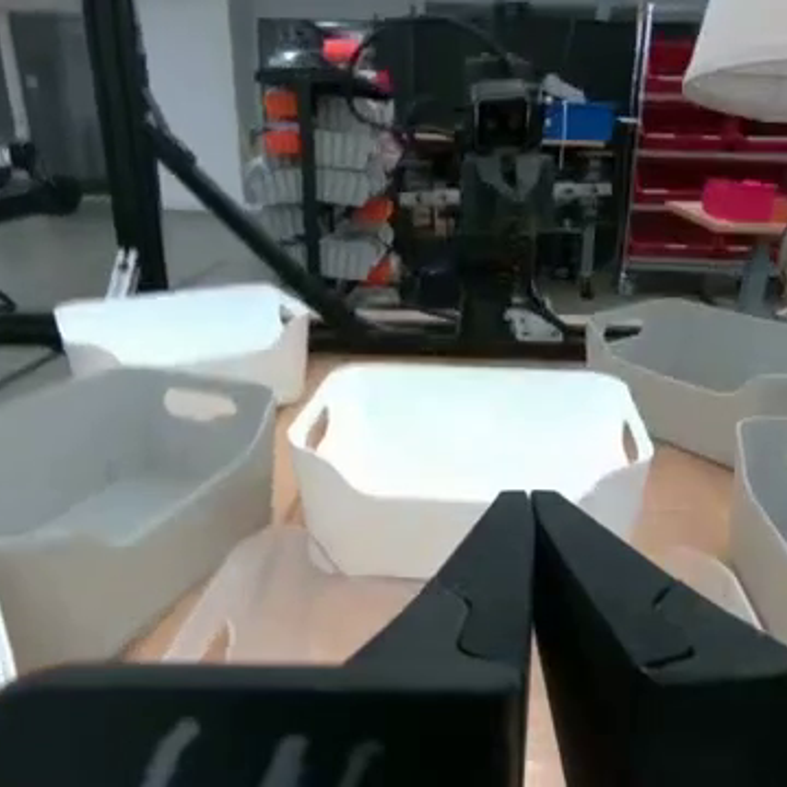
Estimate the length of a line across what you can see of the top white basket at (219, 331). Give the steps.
True span ~ 21.9 cm
Edges: (55, 313), (306, 348)
Apparent span = sqrt((306 - 55)**2 + (348 - 313)**2) = 253 px
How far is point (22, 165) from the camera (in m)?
0.89
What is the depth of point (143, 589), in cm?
33.7
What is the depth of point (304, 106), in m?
2.52
